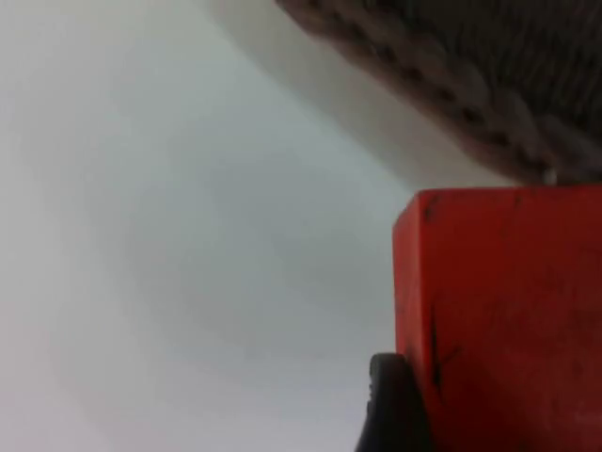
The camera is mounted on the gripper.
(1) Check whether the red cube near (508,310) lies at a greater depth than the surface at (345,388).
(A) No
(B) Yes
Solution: A
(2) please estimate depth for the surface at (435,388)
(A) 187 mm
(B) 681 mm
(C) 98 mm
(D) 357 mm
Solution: C
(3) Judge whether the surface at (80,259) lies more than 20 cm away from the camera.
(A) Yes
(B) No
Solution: A
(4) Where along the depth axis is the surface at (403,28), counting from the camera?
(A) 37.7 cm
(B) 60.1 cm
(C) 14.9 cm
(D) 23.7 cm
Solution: D
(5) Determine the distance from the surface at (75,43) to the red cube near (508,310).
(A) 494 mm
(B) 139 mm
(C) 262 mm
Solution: C
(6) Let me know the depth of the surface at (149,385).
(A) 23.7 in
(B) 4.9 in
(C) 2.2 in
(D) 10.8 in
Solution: D
